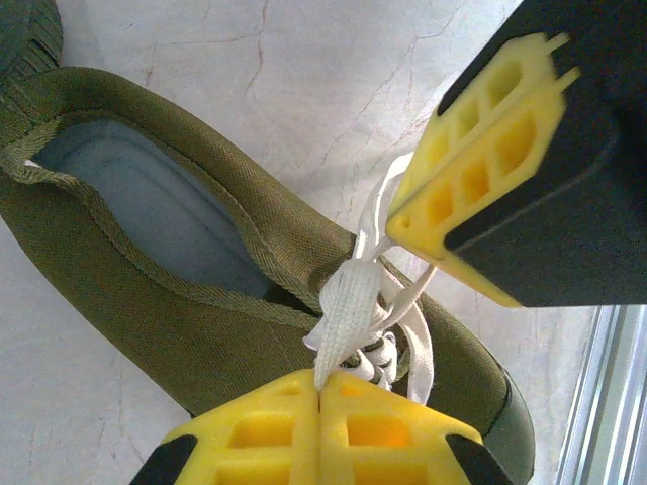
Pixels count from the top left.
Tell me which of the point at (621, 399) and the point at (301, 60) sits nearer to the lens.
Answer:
The point at (301, 60) is closer to the camera.
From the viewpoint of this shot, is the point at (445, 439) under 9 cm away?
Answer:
yes
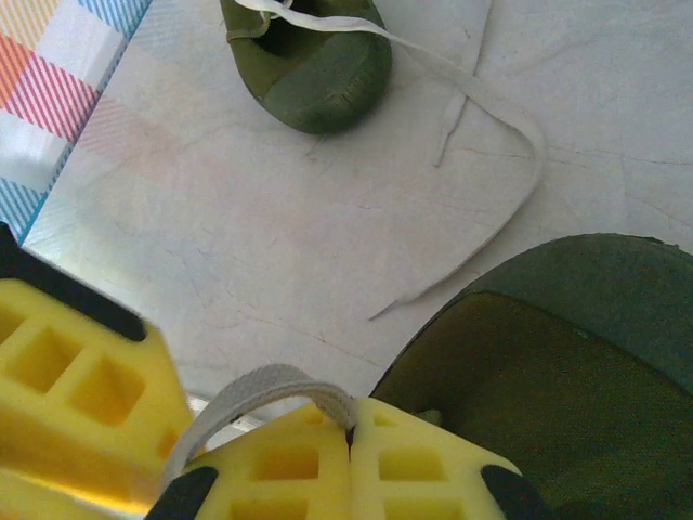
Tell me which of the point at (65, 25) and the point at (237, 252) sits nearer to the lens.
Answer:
The point at (237, 252) is closer to the camera.
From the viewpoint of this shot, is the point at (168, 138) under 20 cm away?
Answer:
no
